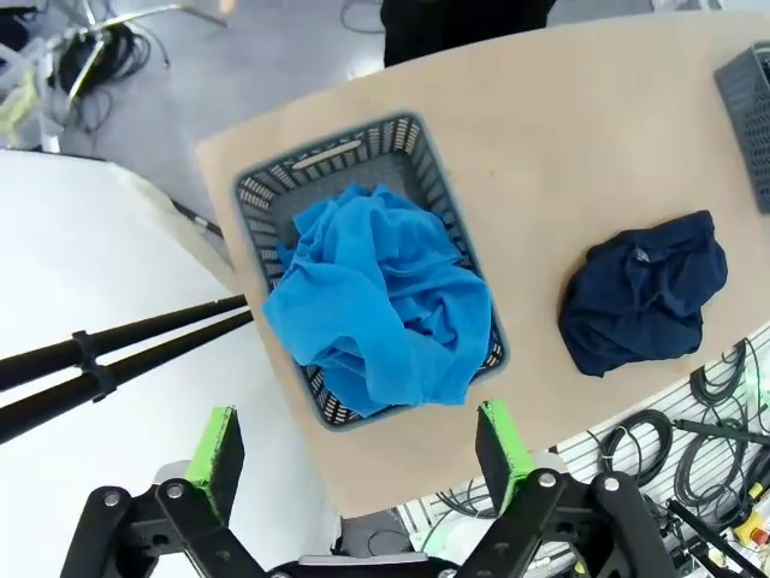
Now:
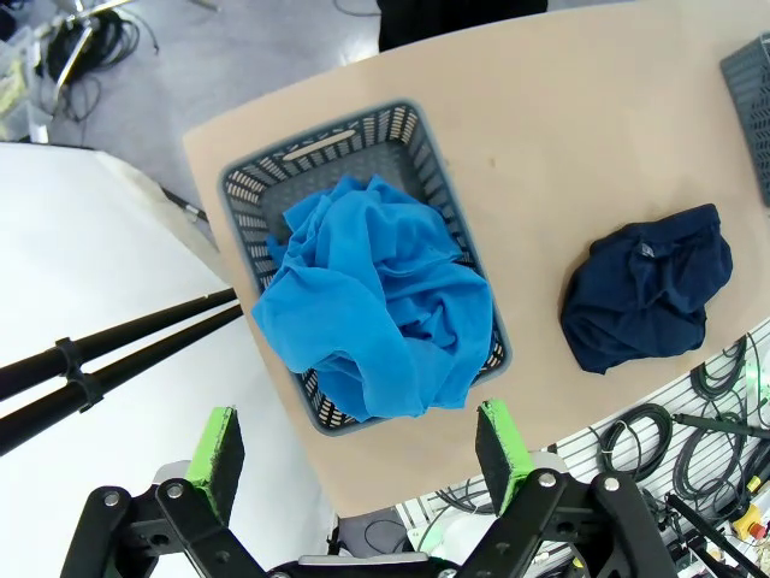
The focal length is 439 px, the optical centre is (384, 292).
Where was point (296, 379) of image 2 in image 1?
[302, 375]
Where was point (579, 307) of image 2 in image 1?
[577, 311]
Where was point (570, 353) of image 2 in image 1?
[569, 356]
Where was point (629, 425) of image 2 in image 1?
[630, 431]
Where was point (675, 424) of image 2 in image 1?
[675, 430]
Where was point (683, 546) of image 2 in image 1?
[686, 552]
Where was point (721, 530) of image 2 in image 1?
[723, 536]
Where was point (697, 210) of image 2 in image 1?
[692, 216]
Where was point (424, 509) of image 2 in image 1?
[426, 513]
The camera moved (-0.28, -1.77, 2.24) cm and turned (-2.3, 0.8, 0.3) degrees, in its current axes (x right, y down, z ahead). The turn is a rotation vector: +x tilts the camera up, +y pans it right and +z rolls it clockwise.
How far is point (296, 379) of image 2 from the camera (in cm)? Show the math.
Same point in image 1: (302, 375)
Lens distortion: small
Without the rotation = (302, 375) rotated by (2.3, -0.8, -0.3) degrees = (297, 358)
Shift in y = 358 - 379 = -21 px
Pixels from centre = 358 - 292 = 66 px
Depth = (focal length * move down - pixels from centre * move ahead) / shift = (439 * (-1.77) - 66 * 2.24) / (-21) = (-777.03 - 147.84) / (-21) = -924.87 / (-21) = 44.0 cm
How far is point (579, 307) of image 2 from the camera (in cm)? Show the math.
Same point in image 1: (577, 311)
Lens distortion: too large to triangulate
Depth by eye ≈ 53.0 cm
